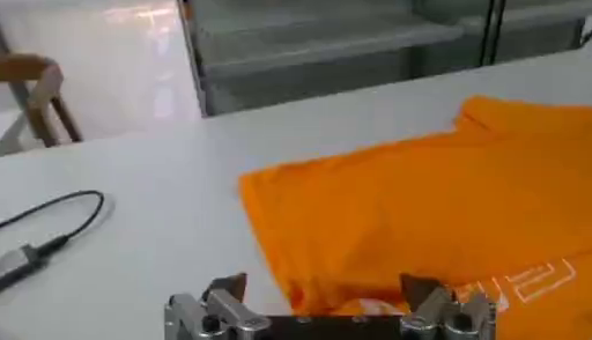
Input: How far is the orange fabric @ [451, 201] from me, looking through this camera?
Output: I'd say 15.3 inches.
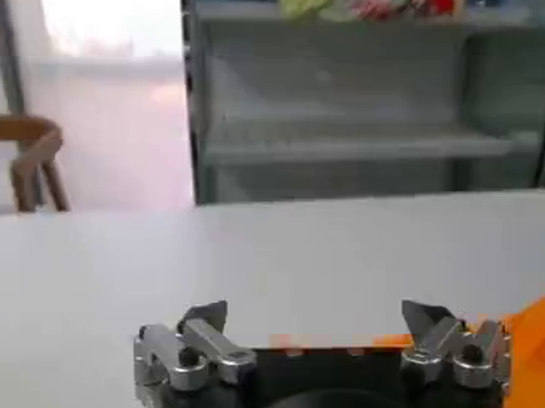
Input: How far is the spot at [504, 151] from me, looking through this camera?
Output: I'd say 48.8 inches.
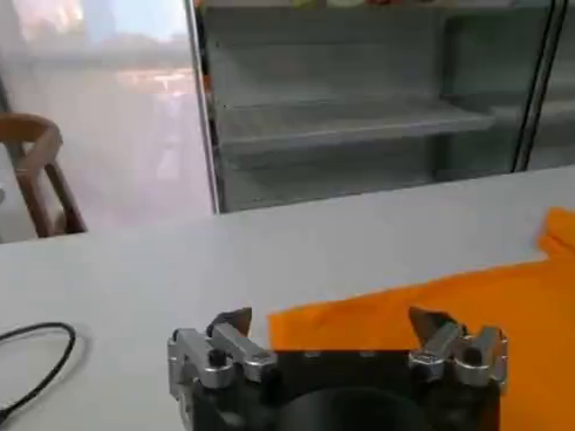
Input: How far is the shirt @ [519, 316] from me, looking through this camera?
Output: I'd say 13.0 inches.
